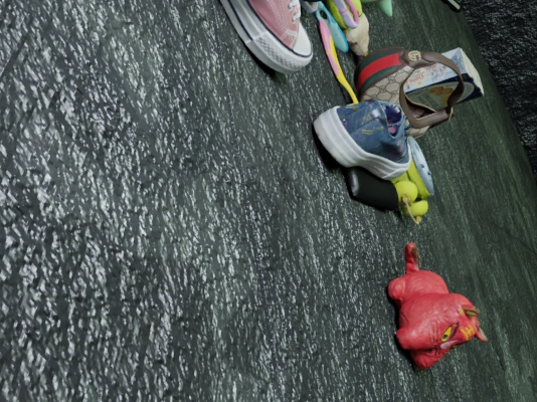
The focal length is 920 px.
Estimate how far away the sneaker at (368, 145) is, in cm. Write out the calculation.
Edge pixels: (317, 138), (409, 138)
Real size across the view ≈ 10.5 cm
Apparent size = 409 - 317 = 92 px
Distance = focal length * real size / apparent size = 920 * 10.5 / 92 = 105.0 cm
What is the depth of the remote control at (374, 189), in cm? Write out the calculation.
Edge pixels: (344, 178), (398, 200)
Real size across the view ≈ 6.8 cm
Apparent size = sqrt((398 - 344)^2 + (200 - 178)^2) = 58 px
Distance = focal length * real size / apparent size = 920 * 6.8 / 58 = 107.9 cm
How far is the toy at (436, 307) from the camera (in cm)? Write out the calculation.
Edge pixels: (407, 244), (455, 347)
Real size across the view ≈ 12.6 cm
Apparent size = sqrt((455 - 407)^2 + (347 - 244)^2) = 114 px
Distance = focal length * real size / apparent size = 920 * 12.6 / 114 = 101.7 cm
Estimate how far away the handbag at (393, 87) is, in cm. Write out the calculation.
Edge pixels: (356, 89), (464, 89)
Real size across the view ≈ 14.1 cm
Apparent size = 464 - 356 = 108 px
Distance = focal length * real size / apparent size = 920 * 14.1 / 108 = 120.1 cm
